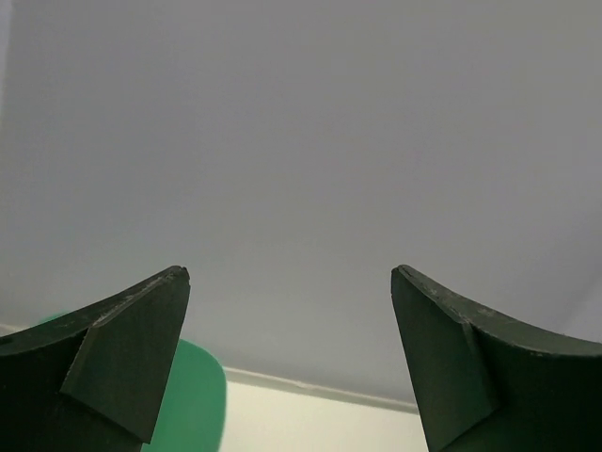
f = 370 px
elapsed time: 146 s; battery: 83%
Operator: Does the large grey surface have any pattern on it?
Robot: No, it looks plain and smooth, with only soft shading.
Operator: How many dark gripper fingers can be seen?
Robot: Two dark gripper fingers can be seen.
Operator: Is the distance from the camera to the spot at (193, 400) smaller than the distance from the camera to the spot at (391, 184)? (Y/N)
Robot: Y.
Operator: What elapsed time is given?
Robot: 146 s
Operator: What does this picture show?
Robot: Two dark gripper fingers reach in from the lower corners, with a rounded green object behind the left one, a white area at the bottom and a plain grey surface filling most of the view.
